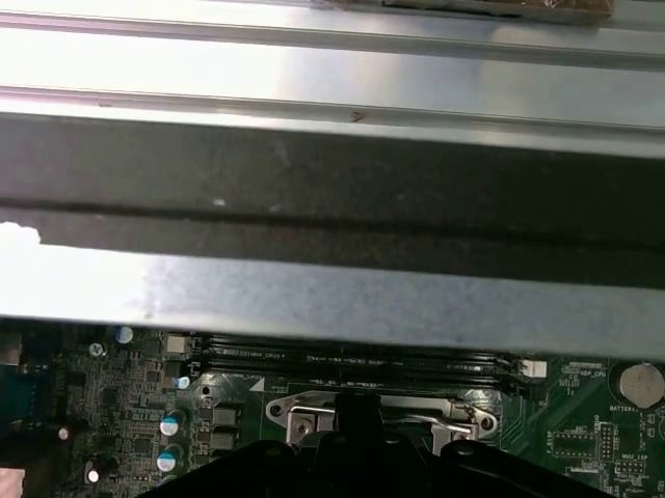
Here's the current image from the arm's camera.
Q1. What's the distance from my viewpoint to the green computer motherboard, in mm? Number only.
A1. 182

